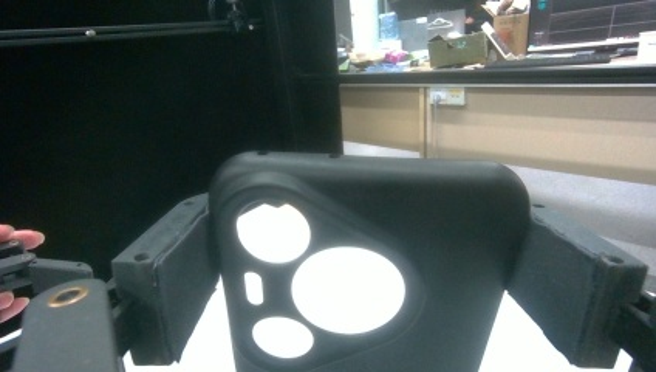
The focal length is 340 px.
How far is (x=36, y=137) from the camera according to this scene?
93.2cm

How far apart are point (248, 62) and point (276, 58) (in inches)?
4.79

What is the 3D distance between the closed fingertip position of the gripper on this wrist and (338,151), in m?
1.419

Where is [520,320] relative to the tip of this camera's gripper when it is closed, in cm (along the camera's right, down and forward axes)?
(18.4, 12.7, 22.3)

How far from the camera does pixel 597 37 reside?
1.444 metres

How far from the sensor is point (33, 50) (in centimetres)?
91.8

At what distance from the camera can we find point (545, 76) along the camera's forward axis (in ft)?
2.941

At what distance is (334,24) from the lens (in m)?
1.303

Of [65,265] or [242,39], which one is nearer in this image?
[65,265]

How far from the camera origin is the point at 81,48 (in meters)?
1.002

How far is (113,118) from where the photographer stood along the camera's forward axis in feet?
3.558

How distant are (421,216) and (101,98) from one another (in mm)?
1254

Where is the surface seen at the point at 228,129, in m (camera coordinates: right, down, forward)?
(-0.427, -0.244, 1.435)

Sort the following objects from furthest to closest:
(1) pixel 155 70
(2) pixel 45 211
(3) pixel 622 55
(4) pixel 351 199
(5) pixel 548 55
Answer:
(5) pixel 548 55
(3) pixel 622 55
(1) pixel 155 70
(2) pixel 45 211
(4) pixel 351 199

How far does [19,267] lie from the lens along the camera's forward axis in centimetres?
23.1

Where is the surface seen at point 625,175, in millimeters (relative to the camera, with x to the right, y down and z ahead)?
(1153, -41, 1294)

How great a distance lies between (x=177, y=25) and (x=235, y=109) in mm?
379

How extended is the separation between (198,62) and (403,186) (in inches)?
55.29

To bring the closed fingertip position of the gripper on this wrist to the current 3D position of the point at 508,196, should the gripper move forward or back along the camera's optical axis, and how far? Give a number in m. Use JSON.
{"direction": "back", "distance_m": 0.035}

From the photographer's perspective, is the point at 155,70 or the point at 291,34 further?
the point at 291,34

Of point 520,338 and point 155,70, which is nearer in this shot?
point 520,338

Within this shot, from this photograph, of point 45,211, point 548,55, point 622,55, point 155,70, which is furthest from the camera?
point 548,55

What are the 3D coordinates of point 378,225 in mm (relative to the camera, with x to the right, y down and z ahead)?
(12, 9, 78)

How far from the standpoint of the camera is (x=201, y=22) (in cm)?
126.8

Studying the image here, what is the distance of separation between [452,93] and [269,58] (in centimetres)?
85.4

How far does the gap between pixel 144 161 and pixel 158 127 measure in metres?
0.133

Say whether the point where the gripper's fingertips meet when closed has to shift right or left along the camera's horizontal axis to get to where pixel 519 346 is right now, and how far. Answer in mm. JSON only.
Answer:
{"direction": "right", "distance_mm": 168}
